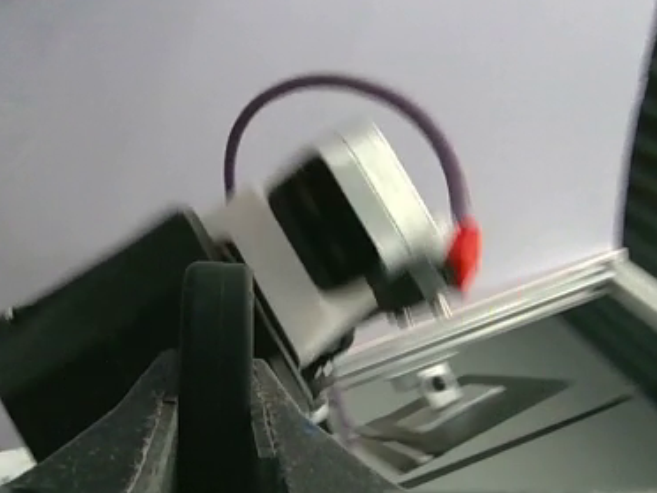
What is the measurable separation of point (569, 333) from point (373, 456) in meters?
3.021

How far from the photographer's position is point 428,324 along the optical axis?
971mm

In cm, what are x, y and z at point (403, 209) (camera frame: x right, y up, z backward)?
(2.1, 1.0, -20.6)

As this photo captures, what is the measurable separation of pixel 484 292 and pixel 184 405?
2.967ft

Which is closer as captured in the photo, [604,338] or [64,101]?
[64,101]

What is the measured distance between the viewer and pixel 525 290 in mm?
988

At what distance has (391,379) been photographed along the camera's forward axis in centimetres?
96.1

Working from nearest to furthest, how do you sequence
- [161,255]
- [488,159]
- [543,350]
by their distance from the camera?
1. [161,255]
2. [488,159]
3. [543,350]

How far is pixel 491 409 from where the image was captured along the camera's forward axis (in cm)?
88.8

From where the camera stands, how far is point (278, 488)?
0.076m

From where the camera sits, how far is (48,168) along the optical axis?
2.228 feet

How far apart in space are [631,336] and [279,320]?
3532 millimetres

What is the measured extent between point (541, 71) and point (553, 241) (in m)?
0.248

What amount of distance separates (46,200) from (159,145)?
0.133 metres

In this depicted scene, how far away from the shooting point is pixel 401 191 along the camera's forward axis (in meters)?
0.208

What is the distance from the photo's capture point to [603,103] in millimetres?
869

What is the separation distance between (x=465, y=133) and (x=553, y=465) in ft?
8.978

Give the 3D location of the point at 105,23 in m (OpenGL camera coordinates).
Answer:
(-0.206, 0.206, -0.626)

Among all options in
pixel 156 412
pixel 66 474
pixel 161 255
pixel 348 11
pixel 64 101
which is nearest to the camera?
pixel 66 474

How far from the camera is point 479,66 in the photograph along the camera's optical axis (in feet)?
2.568

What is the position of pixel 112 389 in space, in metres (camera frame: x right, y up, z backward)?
(-0.072, -0.048, -0.221)

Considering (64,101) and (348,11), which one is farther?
(348,11)

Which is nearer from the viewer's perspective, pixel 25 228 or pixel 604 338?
pixel 25 228
